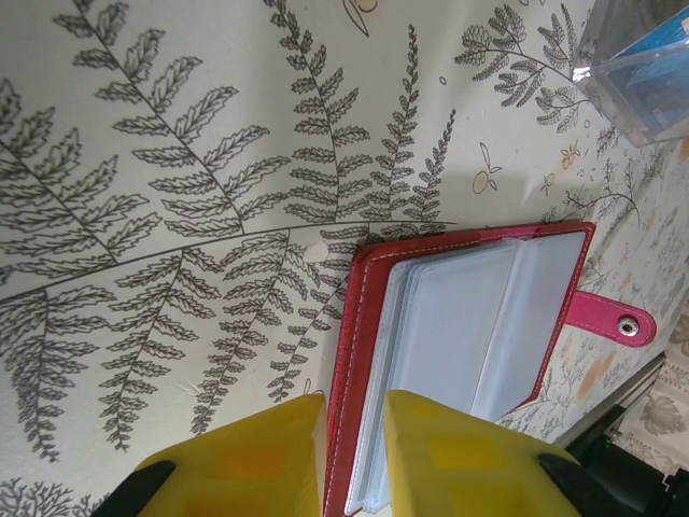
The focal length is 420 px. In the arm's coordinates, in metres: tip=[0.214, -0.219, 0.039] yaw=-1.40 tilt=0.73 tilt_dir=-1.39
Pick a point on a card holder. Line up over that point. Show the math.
Card holder: pixel (518, 274)
Spot straight below the gripper: (290, 358)
Error right in the image ≈ 0.097 m
Error up in the image ≈ -0.004 m
Image right, in the arm's axes = (cos(yaw), sin(yaw)) = (cos(-1.40), sin(-1.40)) = (0.170, -0.985)
Image up, in the arm's axes = (-sin(yaw), cos(yaw)) = (0.985, 0.170)
Move = error right × image right + error up × image up = 0.097 × (0.170, -0.985) + (-0.004) × (0.985, 0.170) = (0.013, -0.096) m
Target = tip + move = (0.214, -0.219) + (0.013, -0.096) = (0.227, -0.315) m
Distance to move = √(0.013² + (-0.096)²) = 0.097 m
Already lined up (within 0.02 m)? 0.097 ≥ 0.02, so no
